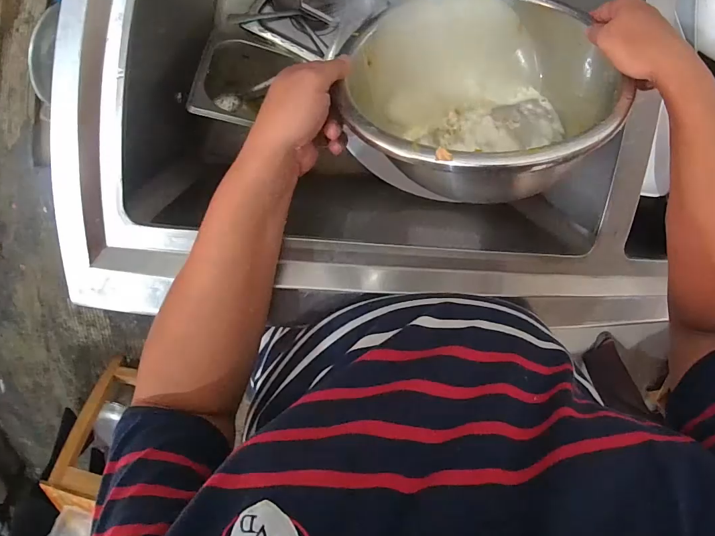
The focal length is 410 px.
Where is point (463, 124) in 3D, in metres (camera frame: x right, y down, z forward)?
(0.113, -0.155, 0.417)

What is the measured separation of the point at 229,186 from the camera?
296 millimetres

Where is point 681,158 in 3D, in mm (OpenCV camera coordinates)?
(245, -81, 235)

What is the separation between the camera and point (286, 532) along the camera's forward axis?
165 millimetres

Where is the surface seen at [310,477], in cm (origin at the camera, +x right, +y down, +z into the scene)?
(-2.7, 10.7, 19.1)

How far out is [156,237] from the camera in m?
0.363

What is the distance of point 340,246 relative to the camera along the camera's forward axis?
1.262 ft

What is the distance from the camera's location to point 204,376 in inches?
11.54

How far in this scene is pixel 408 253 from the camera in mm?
392

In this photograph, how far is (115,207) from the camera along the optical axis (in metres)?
0.345

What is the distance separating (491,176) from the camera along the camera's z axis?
14.58 inches

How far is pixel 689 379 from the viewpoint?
0.833ft

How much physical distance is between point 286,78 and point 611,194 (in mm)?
358
